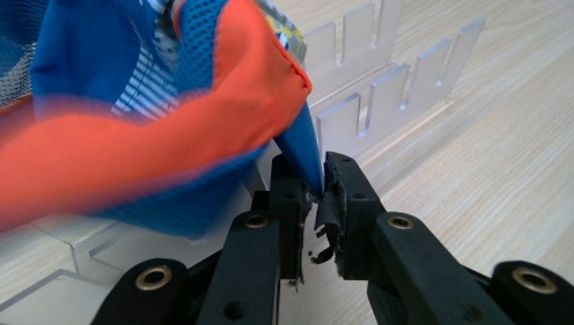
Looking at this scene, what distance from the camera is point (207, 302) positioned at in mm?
51

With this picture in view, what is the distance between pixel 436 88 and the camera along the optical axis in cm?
21.5

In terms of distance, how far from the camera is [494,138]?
21.6 cm

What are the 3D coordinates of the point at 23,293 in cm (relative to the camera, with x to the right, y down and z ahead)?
(-15.7, 7.8, 17.5)

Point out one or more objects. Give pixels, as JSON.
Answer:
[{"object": "bag", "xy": [168, 102]}]

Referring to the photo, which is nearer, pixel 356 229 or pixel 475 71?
pixel 356 229

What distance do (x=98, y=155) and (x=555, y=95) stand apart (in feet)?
1.043

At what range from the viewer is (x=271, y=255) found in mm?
63

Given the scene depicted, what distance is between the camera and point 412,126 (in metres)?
0.229

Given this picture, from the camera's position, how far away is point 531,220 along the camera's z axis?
7.01 inches

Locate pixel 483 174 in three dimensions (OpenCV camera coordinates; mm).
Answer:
(135, 8, 200)

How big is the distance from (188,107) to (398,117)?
7.13 inches

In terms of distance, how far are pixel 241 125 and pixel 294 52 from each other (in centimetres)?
2.8

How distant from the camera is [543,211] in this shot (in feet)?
0.592

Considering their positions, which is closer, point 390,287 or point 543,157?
point 390,287

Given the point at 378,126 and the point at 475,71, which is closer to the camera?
the point at 378,126

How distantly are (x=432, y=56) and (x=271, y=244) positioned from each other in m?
0.169

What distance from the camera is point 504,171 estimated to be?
7.85 inches
